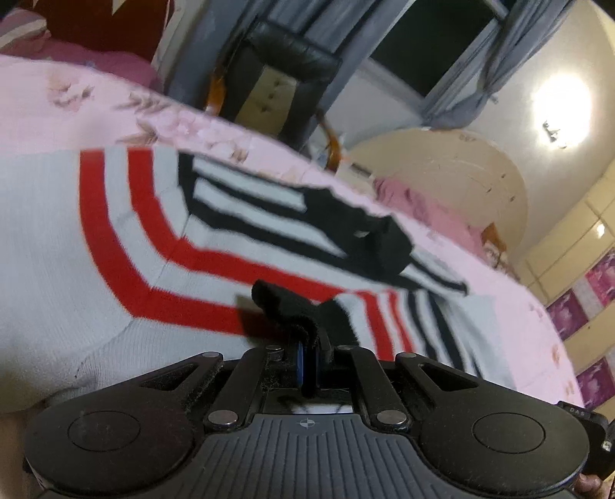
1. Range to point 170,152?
About 20.6 centimeters.
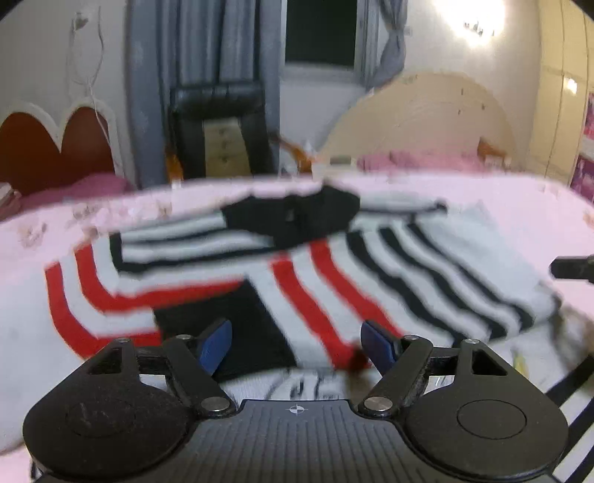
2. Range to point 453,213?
About 31.0 centimeters.
